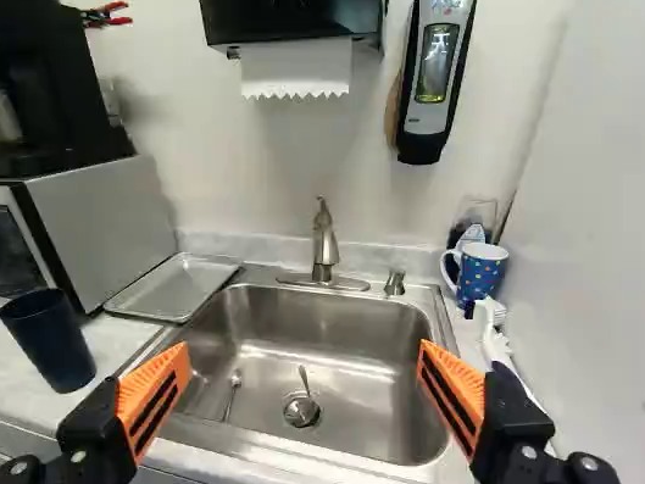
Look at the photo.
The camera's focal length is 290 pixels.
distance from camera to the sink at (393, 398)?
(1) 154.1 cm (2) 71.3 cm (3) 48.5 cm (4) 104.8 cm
(2) 71.3 cm
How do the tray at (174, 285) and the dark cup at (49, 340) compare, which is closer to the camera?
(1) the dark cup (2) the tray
(1) the dark cup
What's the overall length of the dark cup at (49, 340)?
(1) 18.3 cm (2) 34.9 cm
(1) 18.3 cm
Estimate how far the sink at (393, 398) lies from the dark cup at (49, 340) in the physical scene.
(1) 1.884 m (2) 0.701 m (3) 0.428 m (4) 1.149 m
(2) 0.701 m
